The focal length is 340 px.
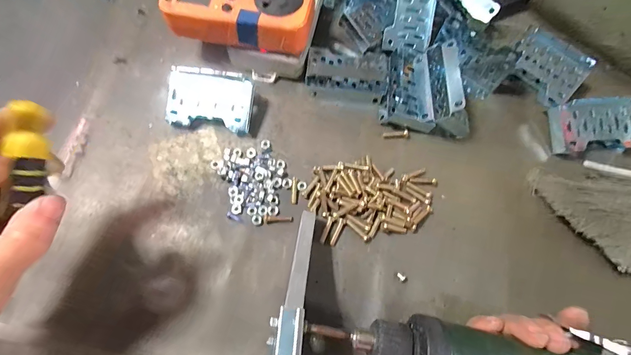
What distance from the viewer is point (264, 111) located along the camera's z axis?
1.079ft

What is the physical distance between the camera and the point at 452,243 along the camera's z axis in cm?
29.5

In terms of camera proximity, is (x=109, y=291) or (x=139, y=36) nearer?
(x=109, y=291)

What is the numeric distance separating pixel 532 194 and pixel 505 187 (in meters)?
0.023

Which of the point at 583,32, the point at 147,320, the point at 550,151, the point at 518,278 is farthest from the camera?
the point at 583,32

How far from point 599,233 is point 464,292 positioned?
0.119 metres

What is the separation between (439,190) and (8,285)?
30.4 centimetres

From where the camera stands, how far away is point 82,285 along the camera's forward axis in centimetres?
27.1

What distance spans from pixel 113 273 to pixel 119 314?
3.3 centimetres

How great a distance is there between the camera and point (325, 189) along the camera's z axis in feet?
0.962

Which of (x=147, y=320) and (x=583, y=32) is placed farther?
(x=583, y=32)

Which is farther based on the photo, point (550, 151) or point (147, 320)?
point (550, 151)

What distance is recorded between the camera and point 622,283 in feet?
0.937

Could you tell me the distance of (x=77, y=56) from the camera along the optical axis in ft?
1.129

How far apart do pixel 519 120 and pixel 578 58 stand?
7.8 cm

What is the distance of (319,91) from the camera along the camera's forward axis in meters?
0.335

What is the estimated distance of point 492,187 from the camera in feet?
1.012

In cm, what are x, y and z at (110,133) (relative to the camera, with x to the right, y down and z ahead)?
(-18.9, -4.0, 31.8)

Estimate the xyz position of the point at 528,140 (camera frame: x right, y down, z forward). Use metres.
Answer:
(0.207, -0.035, 0.333)

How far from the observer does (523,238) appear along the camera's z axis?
0.978 feet

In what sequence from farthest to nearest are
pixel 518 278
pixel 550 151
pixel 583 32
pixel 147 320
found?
pixel 583 32
pixel 550 151
pixel 518 278
pixel 147 320

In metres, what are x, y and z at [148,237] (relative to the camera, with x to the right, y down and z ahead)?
(-0.138, 0.050, 0.284)

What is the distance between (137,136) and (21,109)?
12.6 cm
